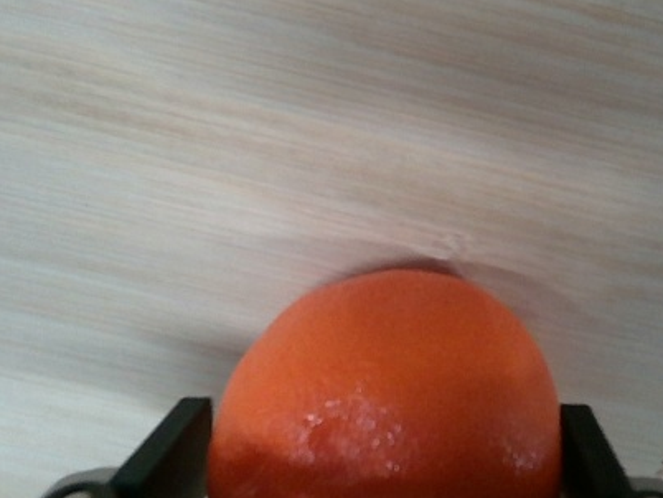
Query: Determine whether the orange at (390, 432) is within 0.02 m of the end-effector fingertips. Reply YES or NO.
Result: NO.
